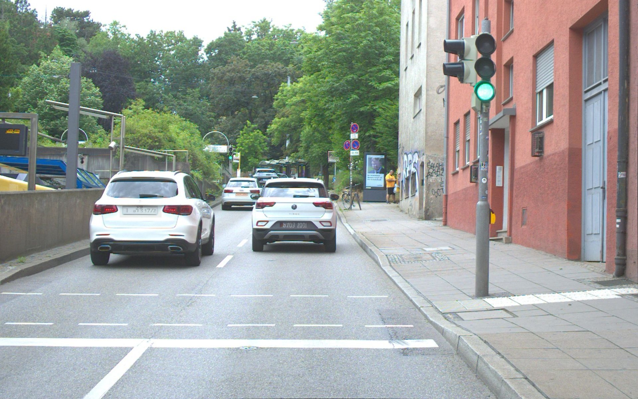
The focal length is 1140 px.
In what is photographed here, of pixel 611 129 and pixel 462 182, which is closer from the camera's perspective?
pixel 611 129

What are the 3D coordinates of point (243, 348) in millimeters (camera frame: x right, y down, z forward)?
(-658, 1361, 10197)

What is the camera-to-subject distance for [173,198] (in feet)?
60.5

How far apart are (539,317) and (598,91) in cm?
707

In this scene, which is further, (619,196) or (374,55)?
(374,55)

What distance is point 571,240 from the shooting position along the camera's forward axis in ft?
59.4

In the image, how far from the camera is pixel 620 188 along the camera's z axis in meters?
15.4

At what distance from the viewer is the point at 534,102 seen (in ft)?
69.8

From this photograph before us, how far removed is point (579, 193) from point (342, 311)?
247 inches

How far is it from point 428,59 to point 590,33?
2281 cm

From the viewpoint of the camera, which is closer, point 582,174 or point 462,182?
point 582,174

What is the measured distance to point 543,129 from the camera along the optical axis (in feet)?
67.4

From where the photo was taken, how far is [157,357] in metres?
9.58

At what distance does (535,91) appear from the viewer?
21.3m

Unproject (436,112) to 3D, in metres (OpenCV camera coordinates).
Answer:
(3.99, -2.74, 38.06)

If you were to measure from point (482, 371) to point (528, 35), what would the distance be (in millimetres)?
14324

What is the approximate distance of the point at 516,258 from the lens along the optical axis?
61.5 feet

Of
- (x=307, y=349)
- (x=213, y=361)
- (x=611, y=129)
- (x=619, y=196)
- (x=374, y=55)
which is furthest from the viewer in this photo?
(x=374, y=55)

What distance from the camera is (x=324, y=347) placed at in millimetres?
10225

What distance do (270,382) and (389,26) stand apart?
2120 inches

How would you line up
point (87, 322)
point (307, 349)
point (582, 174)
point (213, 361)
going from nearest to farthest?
point (213, 361) → point (307, 349) → point (87, 322) → point (582, 174)

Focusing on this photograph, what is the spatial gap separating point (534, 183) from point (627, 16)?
6269mm

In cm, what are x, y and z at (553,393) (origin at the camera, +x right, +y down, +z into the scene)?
(151, 125, 726)
